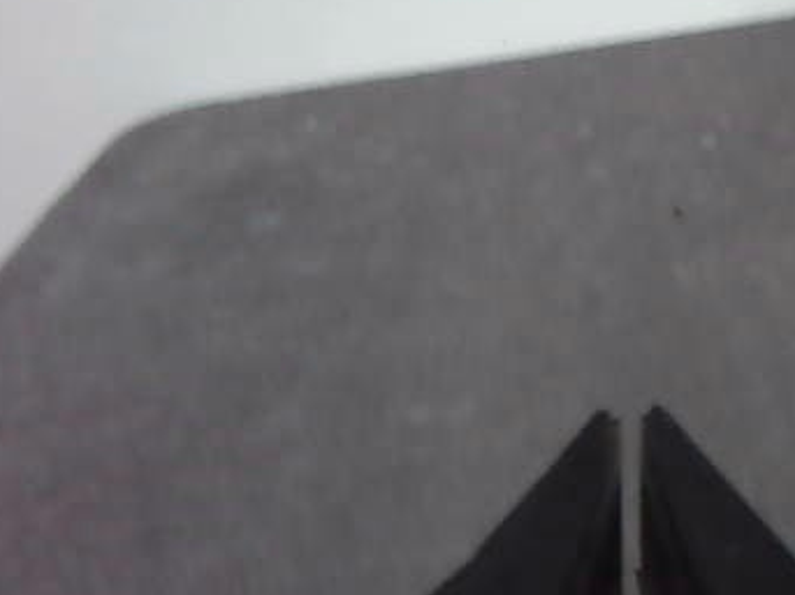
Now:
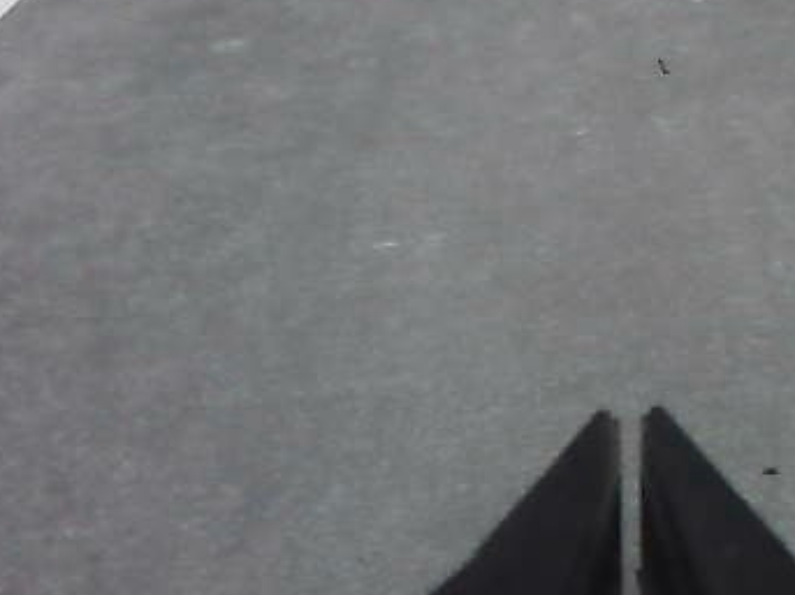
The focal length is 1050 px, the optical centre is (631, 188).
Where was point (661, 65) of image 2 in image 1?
[677, 213]
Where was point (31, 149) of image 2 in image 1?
[80, 338]
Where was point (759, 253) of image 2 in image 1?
[781, 398]
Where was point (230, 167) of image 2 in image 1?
[268, 344]
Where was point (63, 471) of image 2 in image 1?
out of view
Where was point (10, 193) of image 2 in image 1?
[60, 384]
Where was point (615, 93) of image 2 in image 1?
[633, 244]
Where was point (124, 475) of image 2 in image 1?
out of view
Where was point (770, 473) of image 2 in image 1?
out of view
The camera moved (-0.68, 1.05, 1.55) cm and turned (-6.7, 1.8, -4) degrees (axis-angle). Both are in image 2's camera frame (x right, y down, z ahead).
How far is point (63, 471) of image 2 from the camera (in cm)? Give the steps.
In image 1: out of view, so can't triangulate
Estimated depth ≈ 28.9 cm
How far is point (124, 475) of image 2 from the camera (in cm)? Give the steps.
In image 1: out of view, so can't triangulate
Estimated depth ≈ 28.7 cm
